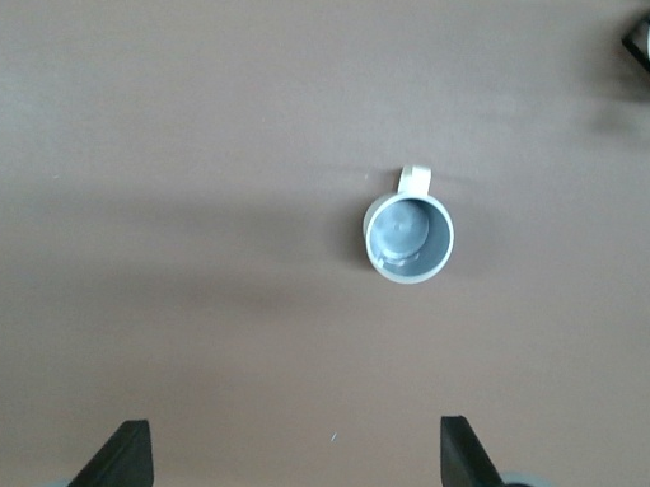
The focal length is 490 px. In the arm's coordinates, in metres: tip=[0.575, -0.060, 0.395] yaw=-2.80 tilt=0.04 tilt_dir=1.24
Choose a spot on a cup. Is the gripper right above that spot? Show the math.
Cup: at (408, 239)
Where the gripper would land: (326, 246)
Error right in the picture: about 0.092 m
Error up in the picture: about 0.008 m
Picture right, in the arm's axes = (cos(yaw), sin(yaw)) = (cos(-2.80), sin(-2.80)) = (-0.942, -0.335)
Picture up, in the arm's axes = (-sin(yaw), cos(yaw)) = (0.335, -0.942)
Move = error right * picture right + error up * picture up = 0.092 * (-0.942, -0.335) + 0.008 * (0.335, -0.942) = (-0.084, -0.038) m
New position = tip + move = (0.575, -0.060) + (-0.084, -0.038) = (0.491, -0.098) m
Distance to move = sqrt((-0.084)^2 + (-0.038)^2) = 0.092 m
Lined up (within 0.02 m)? 0.092 >= 0.02, so no
